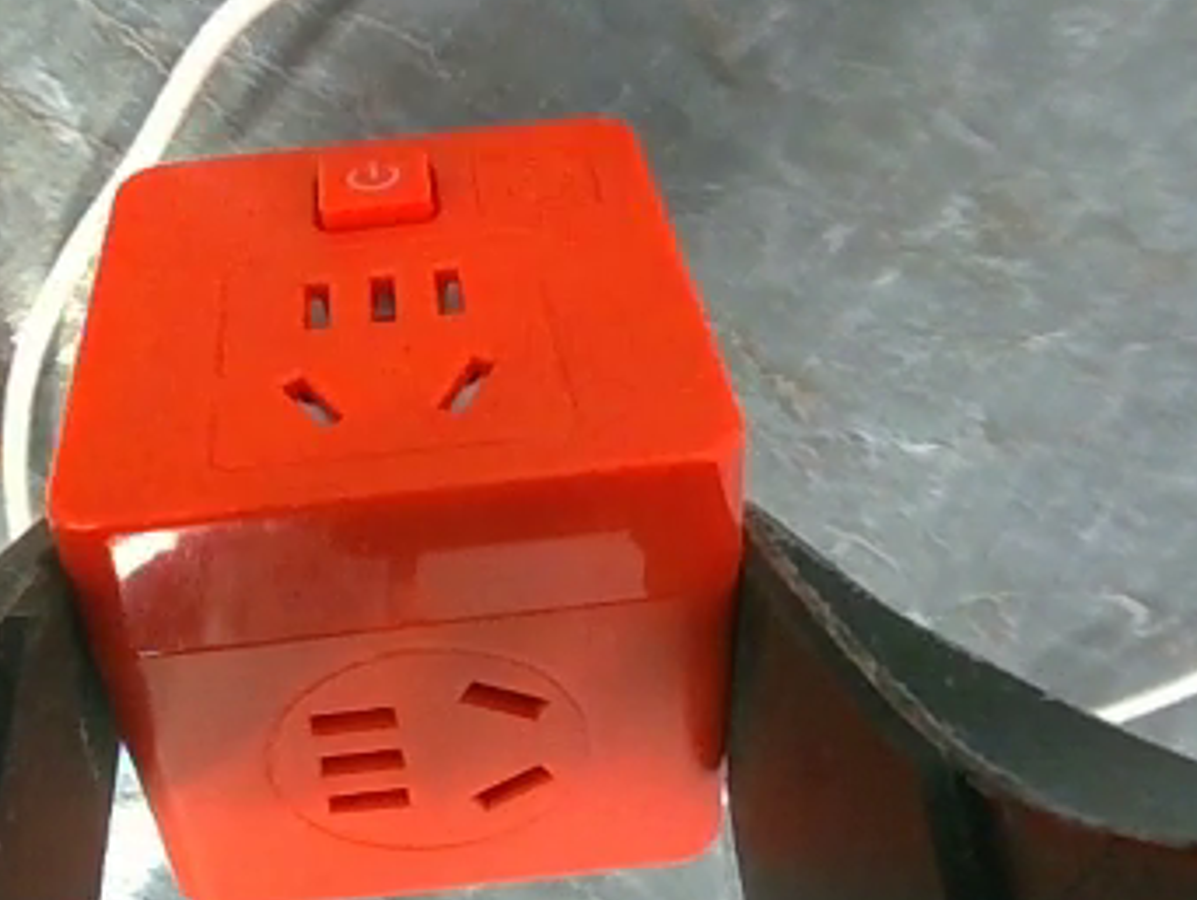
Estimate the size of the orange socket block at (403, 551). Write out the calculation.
True size ≈ 7.9 cm
Endpoints: (360, 148), (440, 886)
Size in pixels = √((440 - 360)² + (886 - 148)²) = 742 px
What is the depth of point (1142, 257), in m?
0.224
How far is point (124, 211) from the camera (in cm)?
14.8
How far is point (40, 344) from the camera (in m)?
0.215
